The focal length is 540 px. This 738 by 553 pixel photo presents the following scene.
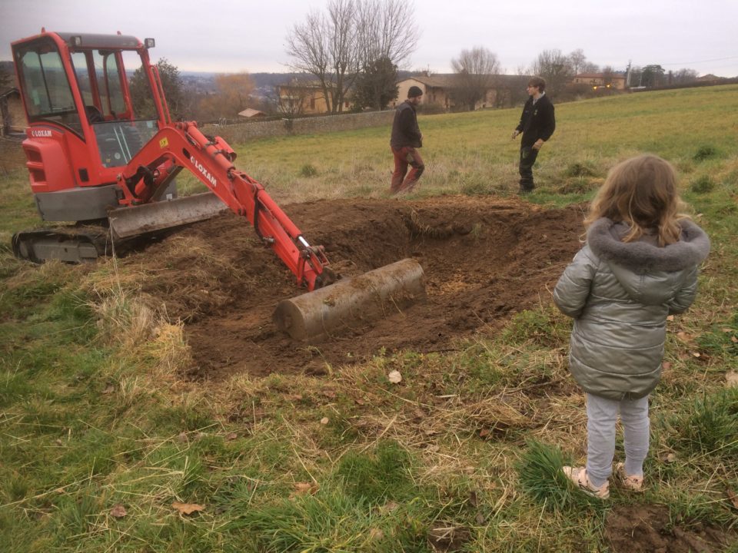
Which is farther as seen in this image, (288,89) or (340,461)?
(288,89)

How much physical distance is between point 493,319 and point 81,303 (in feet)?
14.5

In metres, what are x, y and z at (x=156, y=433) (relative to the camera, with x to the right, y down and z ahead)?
(-1.48, 1.09, 3.76)

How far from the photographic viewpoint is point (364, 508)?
2.91 meters

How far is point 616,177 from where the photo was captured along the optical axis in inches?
101

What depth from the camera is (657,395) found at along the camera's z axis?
3.70m

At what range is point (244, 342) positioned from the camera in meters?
5.29

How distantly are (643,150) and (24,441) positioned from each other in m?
19.0

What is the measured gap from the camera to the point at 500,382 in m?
3.94

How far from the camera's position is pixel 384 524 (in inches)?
108

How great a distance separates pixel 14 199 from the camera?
15.3 metres

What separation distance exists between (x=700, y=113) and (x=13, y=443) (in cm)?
3485

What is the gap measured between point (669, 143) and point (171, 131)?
714 inches

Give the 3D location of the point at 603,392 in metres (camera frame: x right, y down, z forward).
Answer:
(1.15, 0.57, 2.66)

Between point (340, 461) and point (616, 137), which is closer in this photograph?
point (340, 461)

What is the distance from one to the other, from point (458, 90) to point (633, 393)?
76724mm

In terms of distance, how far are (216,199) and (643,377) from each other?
7.45 meters

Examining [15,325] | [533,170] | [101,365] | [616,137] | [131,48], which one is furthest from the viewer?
[616,137]

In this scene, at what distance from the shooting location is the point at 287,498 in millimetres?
3021

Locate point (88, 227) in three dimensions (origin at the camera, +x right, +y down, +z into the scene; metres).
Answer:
(-4.12, -0.72, 7.92)

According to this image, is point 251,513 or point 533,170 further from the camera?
point 533,170

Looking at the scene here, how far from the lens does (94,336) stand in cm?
540

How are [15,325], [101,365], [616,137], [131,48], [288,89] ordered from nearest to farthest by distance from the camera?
[101,365]
[15,325]
[131,48]
[616,137]
[288,89]
